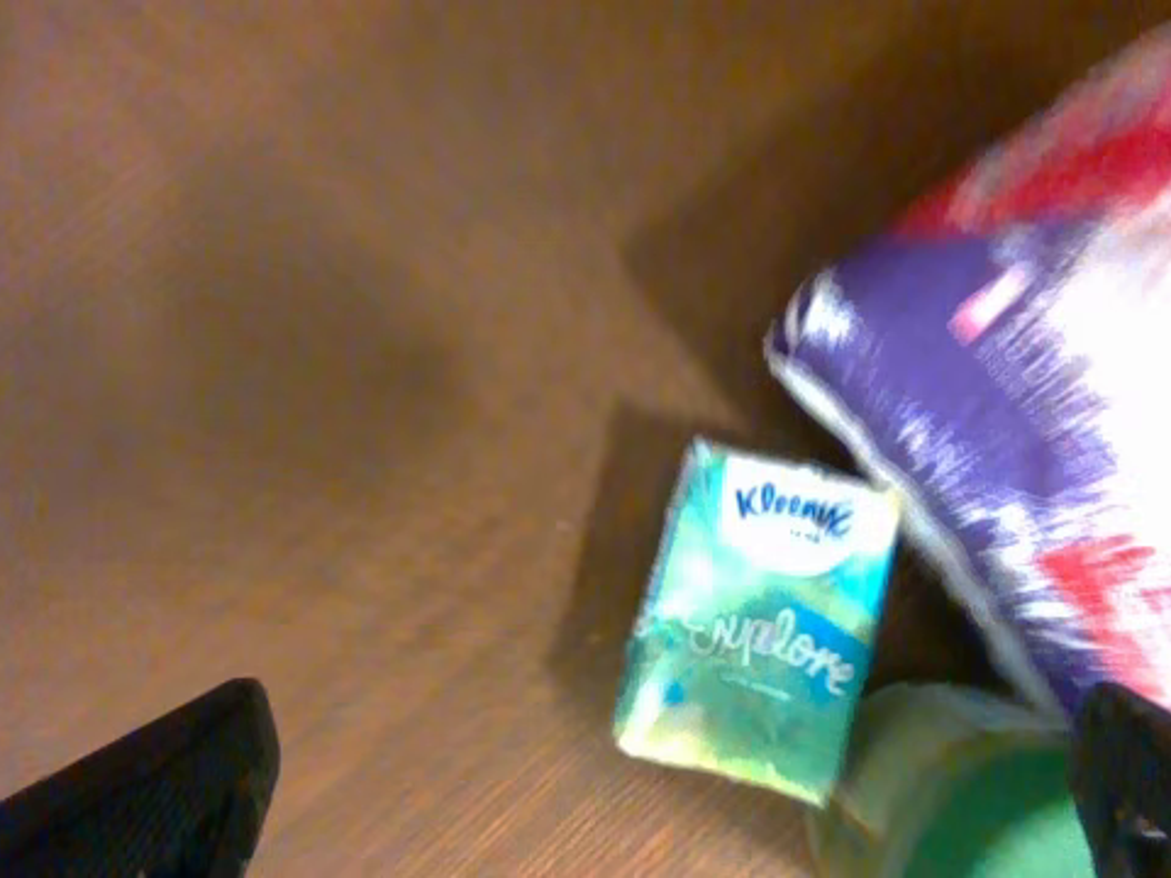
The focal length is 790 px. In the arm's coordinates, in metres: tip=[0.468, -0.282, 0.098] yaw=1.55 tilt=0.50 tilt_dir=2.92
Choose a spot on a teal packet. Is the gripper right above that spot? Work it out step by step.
Teal packet: pixel (752, 642)
Going straight down, the gripper lands at: (621, 594)
Error right in the image: about 0.028 m
Error up in the image: about -0.007 m
Image right, in the arm's axes = (cos(yaw), sin(yaw)) = (cos(1.55), sin(1.55)) = (0.021, 1.000)
Image up, in the arm's axes = (-sin(yaw), cos(yaw)) = (-1.000, 0.021)
Move = error right * image right + error up * image up = 0.028 * (0.021, 1.000) + (-0.007) * (-1.000, 0.021) = (0.008, 0.028) m
New position = tip + move = (0.468, -0.282) + (0.008, 0.028) = (0.476, -0.254) m
Distance to move = sqrt(0.008^2 + 0.028^2) = 0.029 m
Lined up (within 0.02 m)? 0.029 >= 0.02, so no
